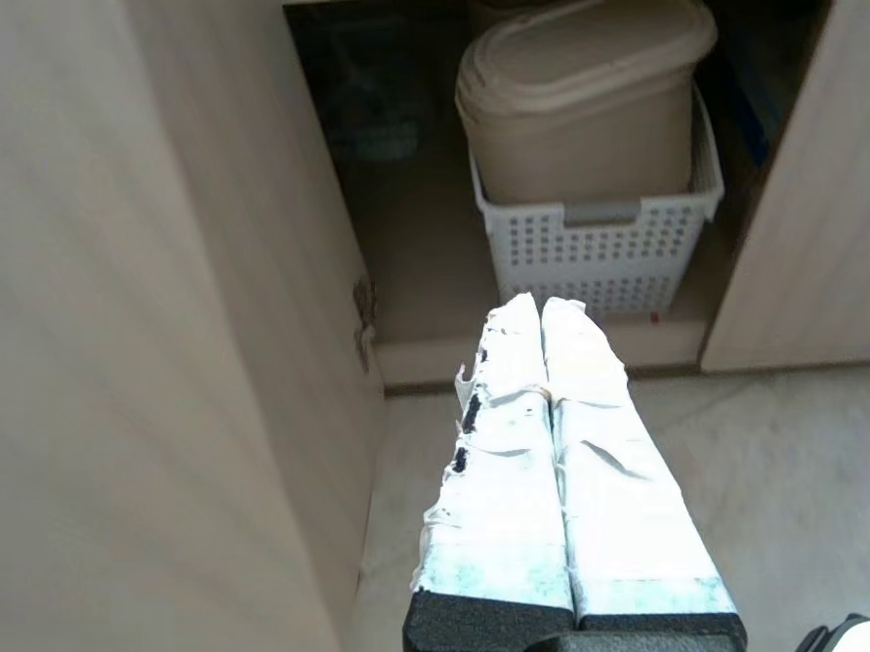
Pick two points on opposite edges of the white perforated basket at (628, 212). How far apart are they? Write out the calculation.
Physical size ≈ 24.9 cm
Endpoints: (490, 247), (722, 189)
Apparent size = √((722 - 490)² + (247 - 189)²) = 239 px
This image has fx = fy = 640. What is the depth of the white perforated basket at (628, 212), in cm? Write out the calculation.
Depth = focal length · physical size / apparent size = 640 · 24.9 / 239 = 66.7 cm
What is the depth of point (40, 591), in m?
0.272
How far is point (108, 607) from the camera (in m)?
0.313
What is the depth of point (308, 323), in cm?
54.9
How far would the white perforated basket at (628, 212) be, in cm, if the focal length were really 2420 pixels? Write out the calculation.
Depth = focal length · physical size / apparent size = 2420 · 24.9 / 239 = 252.1 cm
